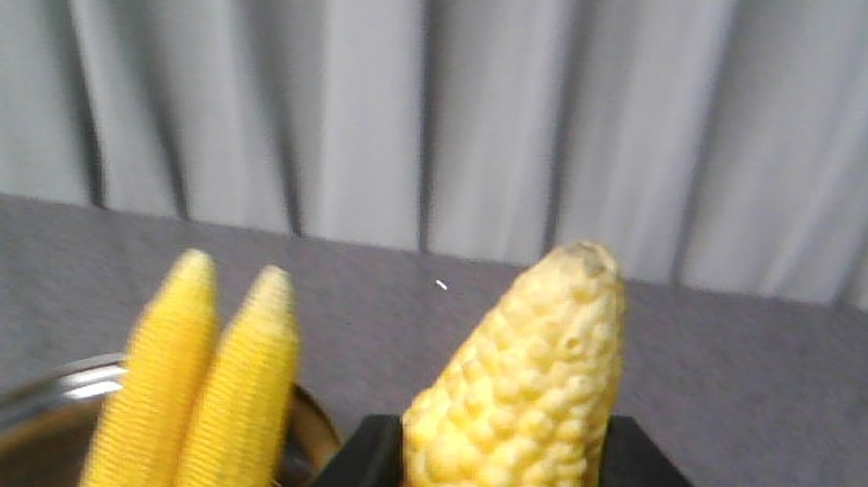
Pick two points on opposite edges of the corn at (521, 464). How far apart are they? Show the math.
Physical span ≈ 2.6 cm
Opposite edges: (405, 451), (598, 474)
Span in pixels = √((598 - 405)² + (474 - 451)²) = 194 px
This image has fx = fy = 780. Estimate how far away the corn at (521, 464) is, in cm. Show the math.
Distance from the camera = focal length · physical span / span in pixels = 780 · 2.6 / 194 = 10.5 cm
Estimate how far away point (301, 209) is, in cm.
76.7
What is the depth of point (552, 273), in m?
0.110
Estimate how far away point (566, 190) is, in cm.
73.3
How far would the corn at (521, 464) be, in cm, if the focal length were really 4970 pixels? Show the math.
Distance from the camera = focal length · physical span / span in pixels = 4970 · 2.6 / 194 = 66.6 cm
